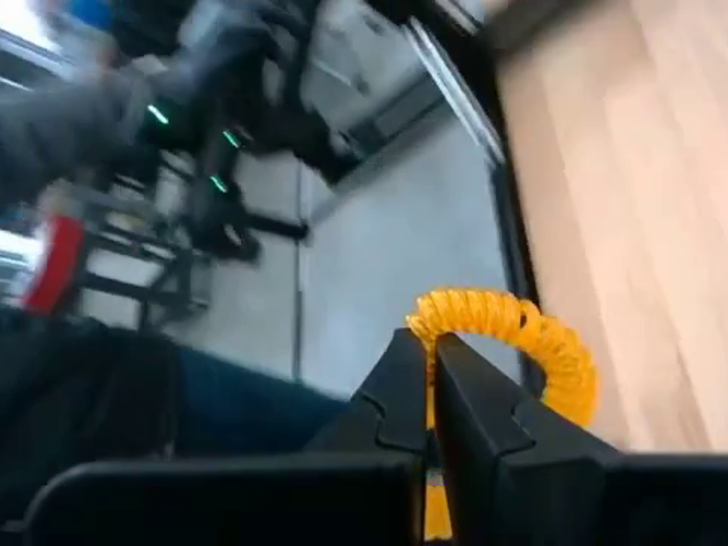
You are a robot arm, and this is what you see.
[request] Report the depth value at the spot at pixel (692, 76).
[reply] 0.363 m
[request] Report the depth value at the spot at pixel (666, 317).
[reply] 0.333 m
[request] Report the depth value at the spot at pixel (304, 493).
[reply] 0.034 m
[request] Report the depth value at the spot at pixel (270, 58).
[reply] 0.615 m
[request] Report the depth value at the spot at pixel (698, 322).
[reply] 0.316 m
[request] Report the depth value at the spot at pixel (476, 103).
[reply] 0.503 m
